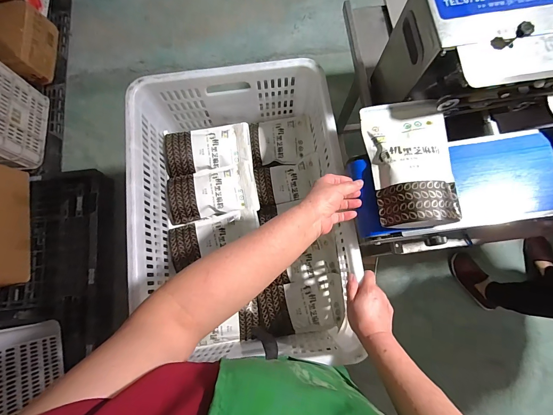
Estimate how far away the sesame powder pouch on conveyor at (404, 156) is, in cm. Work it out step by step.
Endpoints: (398, 103), (421, 228)
True span ≈ 21.1 cm
Span in the image = √((421 − 398)² + (228 − 103)²) = 127 px
Focal length ≈ 300 px
Distance = focal length × true span / span in the image = 300 × 21.1 / 127 = 49.8 cm
